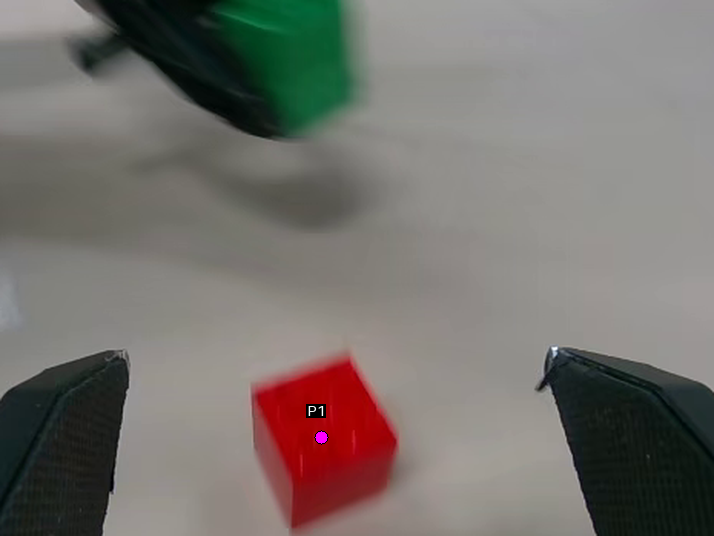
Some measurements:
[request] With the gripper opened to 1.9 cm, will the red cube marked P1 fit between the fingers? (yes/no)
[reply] No
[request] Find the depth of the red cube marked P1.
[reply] 16 cm
